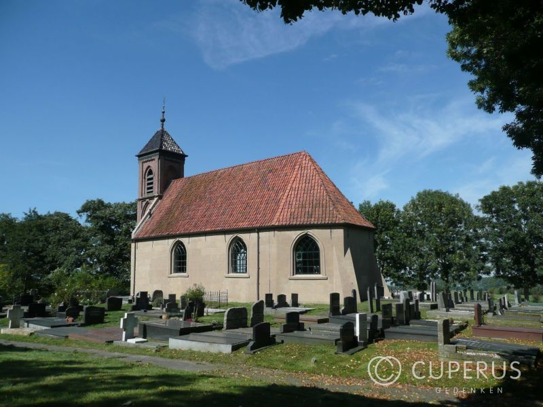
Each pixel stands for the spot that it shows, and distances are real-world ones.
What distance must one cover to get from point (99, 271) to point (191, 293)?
24.4 metres

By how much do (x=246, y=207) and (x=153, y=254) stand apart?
9.69m

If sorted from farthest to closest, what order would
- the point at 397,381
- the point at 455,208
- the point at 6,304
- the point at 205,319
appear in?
the point at 455,208
the point at 6,304
the point at 205,319
the point at 397,381

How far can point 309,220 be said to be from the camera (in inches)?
974

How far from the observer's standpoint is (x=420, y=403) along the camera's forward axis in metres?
7.81

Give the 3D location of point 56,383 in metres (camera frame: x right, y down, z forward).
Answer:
(-3.85, 3.23, 7.27)

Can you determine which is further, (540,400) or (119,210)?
(119,210)

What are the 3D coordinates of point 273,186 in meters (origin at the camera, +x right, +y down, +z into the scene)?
(0.12, -1.17, 28.44)

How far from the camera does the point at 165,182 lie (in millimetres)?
36938

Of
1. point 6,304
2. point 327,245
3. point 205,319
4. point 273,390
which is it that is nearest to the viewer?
point 273,390

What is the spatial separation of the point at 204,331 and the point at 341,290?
1046cm

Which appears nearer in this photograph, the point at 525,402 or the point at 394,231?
the point at 525,402

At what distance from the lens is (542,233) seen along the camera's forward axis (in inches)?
1517

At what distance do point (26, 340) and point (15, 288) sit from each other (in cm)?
2454

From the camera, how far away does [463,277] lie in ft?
134

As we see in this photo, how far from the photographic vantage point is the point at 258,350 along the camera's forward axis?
12.4 m

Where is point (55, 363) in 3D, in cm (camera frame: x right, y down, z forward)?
(-511, 378, 958)

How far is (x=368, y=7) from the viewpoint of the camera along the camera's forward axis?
6703 mm

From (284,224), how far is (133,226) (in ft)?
80.3

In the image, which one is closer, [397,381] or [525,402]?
[525,402]

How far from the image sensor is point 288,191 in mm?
27047

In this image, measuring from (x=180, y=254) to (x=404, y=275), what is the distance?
24.3m

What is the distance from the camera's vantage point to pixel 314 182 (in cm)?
2688
